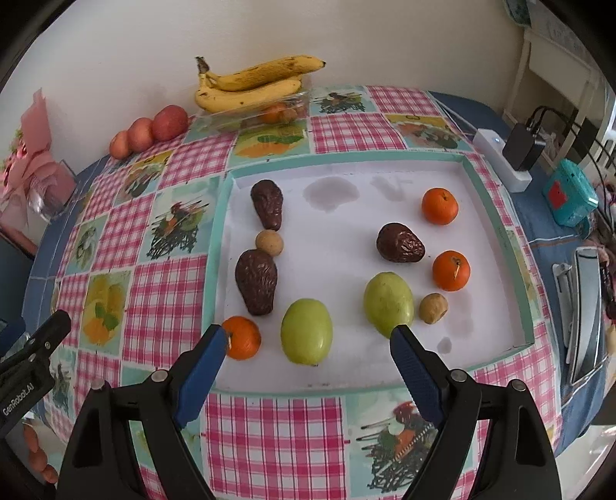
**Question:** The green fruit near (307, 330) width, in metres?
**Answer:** Around 0.038 metres

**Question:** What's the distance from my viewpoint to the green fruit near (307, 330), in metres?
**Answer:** Around 0.163 metres

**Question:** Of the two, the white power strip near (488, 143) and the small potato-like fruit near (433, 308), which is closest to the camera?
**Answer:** The small potato-like fruit

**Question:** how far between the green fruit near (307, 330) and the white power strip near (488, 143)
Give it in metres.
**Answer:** Around 0.375 metres

